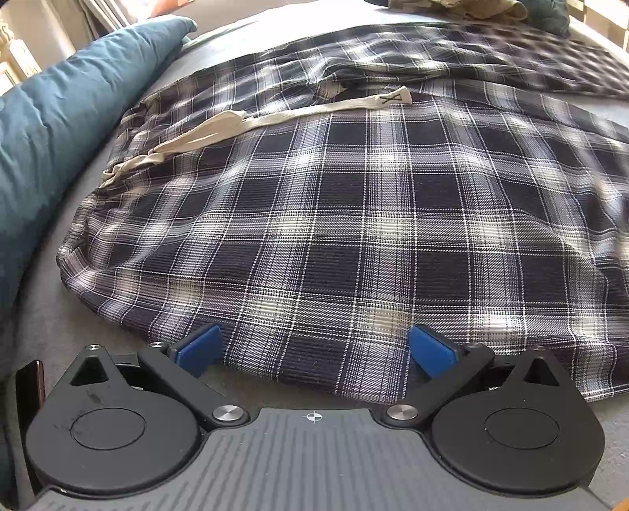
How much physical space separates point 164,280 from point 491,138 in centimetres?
27.4

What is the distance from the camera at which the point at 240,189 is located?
0.713 ft

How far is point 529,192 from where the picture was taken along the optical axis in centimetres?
16.2

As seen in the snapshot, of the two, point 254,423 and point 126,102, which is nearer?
point 254,423

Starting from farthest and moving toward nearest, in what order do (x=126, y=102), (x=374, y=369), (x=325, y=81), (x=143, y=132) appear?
1. (x=126, y=102)
2. (x=143, y=132)
3. (x=325, y=81)
4. (x=374, y=369)

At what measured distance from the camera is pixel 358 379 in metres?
0.140

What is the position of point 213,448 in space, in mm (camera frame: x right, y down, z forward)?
(-22, 40, 51)

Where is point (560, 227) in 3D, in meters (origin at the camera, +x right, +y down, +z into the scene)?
(0.164, -0.023, 0.146)

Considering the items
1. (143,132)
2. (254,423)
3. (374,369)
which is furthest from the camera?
(143,132)

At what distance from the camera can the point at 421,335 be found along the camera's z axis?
121 mm

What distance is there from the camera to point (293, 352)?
0.153m

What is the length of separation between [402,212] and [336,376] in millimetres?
106

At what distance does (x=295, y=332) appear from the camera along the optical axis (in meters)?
0.158

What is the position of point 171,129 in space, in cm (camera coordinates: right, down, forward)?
(-17.2, -15.8, 29.6)

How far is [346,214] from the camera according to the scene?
0.610 feet

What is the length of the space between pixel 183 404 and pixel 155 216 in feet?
0.688

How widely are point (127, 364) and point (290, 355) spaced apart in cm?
9.0

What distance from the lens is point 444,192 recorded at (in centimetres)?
17.8

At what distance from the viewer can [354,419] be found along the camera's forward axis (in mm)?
63

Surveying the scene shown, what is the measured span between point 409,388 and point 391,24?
468 mm

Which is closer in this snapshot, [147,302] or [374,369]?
[374,369]

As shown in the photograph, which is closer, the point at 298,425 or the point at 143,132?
the point at 298,425

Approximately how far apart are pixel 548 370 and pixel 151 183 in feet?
1.080
